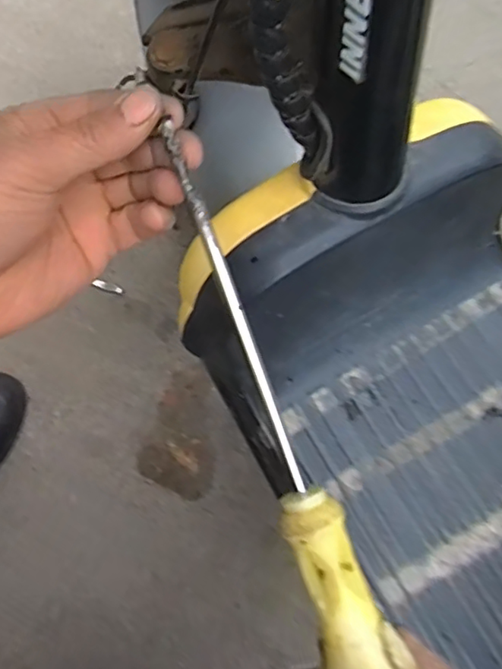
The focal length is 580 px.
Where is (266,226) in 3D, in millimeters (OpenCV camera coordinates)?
(8, -62, 324)

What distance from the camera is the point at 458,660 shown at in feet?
1.284

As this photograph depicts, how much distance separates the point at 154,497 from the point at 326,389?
0.376 meters

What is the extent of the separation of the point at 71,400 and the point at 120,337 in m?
0.100

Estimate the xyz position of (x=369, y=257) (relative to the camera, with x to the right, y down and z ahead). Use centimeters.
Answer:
(7.2, -4.8, 35.4)

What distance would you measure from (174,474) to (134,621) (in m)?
0.164

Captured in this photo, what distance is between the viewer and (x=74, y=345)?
0.753 metres

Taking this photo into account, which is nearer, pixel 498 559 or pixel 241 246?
pixel 241 246

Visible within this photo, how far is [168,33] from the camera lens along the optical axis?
0.332 meters

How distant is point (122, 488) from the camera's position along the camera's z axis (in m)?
0.719

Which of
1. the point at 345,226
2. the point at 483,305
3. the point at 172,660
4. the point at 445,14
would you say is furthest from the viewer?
the point at 445,14

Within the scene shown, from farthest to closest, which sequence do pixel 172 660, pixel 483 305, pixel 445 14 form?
pixel 445 14 > pixel 172 660 > pixel 483 305

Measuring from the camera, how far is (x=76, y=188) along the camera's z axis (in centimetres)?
25.4

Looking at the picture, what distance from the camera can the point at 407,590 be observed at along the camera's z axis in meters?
0.396

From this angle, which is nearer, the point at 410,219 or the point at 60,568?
the point at 410,219

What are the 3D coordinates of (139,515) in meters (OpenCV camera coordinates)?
(-0.136, 0.213, 0.715)

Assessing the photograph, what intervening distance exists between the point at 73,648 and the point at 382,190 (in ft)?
2.074

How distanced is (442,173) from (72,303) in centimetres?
56.0

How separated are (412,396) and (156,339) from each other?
1.317 ft

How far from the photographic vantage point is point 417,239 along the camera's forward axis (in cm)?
37.0

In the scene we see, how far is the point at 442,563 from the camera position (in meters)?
0.398

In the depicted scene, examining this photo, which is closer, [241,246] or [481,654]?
[241,246]

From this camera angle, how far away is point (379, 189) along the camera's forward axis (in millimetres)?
310
